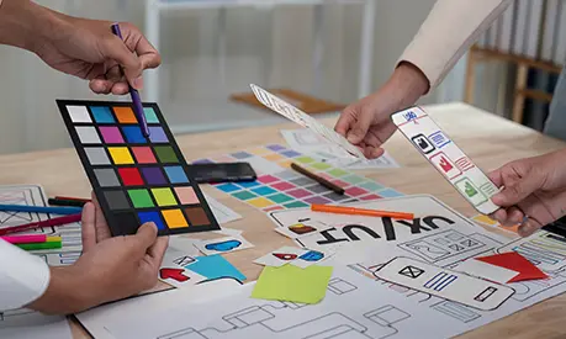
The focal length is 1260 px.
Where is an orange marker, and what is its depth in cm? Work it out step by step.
Pixel: (360, 212)
Edge pixels: (311, 207), (413, 217)
Size in the image = sqrt((413 - 311)^2 + (217 - 207)^2) = 102 px
Real size ≈ 13.2 cm
Depth = focal length * real size / size in the image = 1260 * 13.2 / 102 = 163.1 cm
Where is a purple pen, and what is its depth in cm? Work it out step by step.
Pixel: (133, 93)
Edge pixels: (114, 24), (147, 137)
Size in the image = sqrt((147 - 114)^2 + (137 - 24)^2) = 118 px
Real size ≈ 14.6 cm
Depth = focal length * real size / size in the image = 1260 * 14.6 / 118 = 155.9 cm
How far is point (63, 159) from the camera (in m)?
1.78
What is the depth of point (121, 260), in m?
1.35
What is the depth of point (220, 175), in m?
1.73
